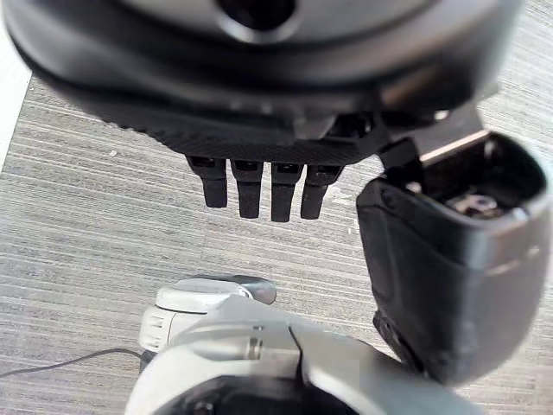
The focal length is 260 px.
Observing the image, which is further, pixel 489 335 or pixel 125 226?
pixel 125 226

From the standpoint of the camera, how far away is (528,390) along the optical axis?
69.9cm

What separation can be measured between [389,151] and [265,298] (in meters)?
0.491

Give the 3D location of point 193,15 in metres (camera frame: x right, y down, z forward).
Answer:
(-0.017, -0.035, 0.046)

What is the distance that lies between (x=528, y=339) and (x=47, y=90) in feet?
4.525

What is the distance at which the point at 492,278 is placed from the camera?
76 mm

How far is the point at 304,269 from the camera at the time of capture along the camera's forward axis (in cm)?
63.1

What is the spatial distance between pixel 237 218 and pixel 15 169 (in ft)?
1.616

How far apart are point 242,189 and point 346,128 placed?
0.081m

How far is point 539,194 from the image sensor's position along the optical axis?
0.071m

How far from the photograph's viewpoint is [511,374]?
0.696 meters

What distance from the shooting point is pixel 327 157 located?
0.080 metres

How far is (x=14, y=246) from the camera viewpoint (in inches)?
21.33

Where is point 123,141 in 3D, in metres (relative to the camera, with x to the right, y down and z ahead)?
(-0.375, -0.171, 0.598)

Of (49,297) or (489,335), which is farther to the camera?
(49,297)

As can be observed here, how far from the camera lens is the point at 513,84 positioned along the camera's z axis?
2.561ft

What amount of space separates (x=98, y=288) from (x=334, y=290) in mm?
532

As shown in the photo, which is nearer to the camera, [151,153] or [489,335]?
[489,335]

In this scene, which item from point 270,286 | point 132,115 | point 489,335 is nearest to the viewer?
point 132,115

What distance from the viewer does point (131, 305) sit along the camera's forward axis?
584mm

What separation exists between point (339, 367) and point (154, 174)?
2.064 ft

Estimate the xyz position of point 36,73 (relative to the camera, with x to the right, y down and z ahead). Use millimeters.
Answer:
(-51, -29, 52)

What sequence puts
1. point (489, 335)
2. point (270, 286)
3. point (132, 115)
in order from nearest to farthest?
point (132, 115) → point (489, 335) → point (270, 286)
